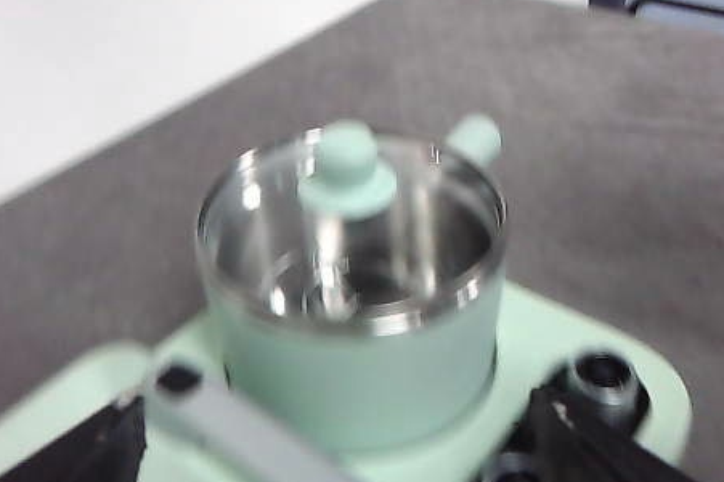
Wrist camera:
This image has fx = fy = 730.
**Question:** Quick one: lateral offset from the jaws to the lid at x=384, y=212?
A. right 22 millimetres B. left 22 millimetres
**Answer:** A. right 22 millimetres

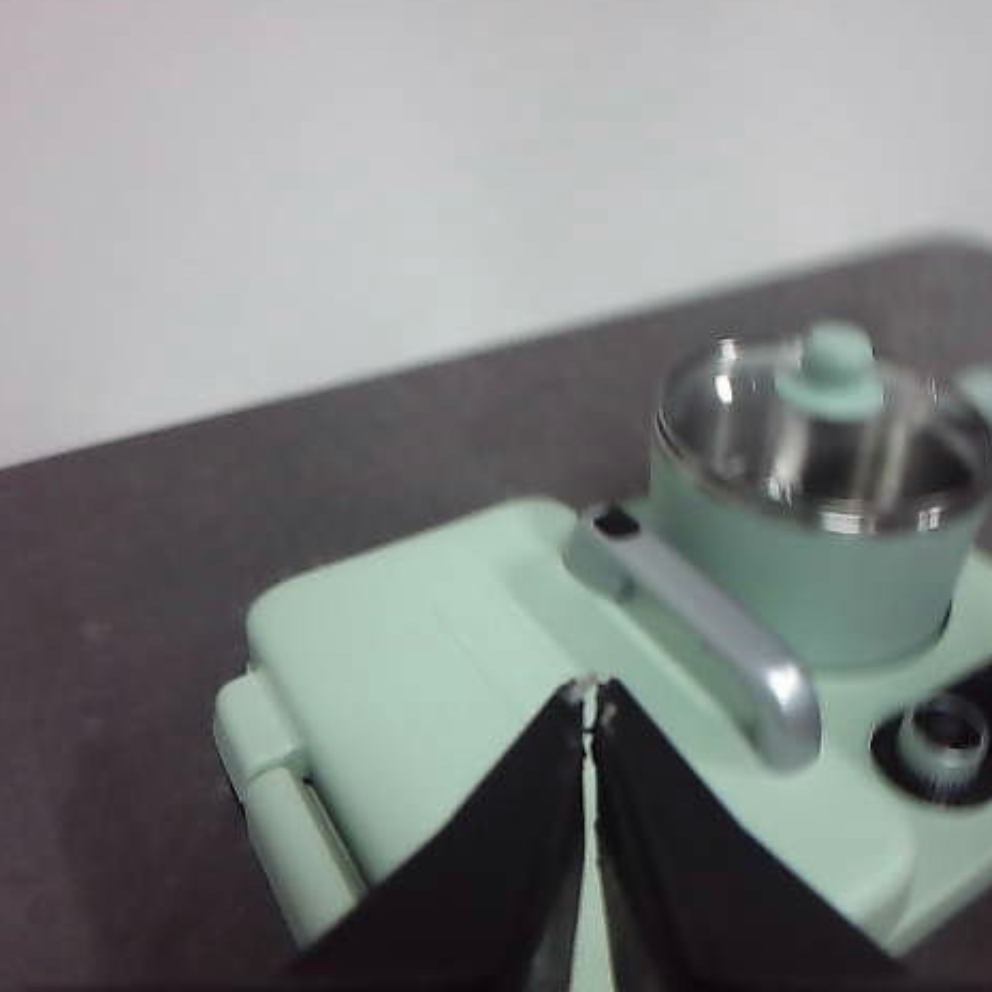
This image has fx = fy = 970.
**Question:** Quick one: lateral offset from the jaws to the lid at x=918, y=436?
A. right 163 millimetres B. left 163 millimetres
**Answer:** A. right 163 millimetres

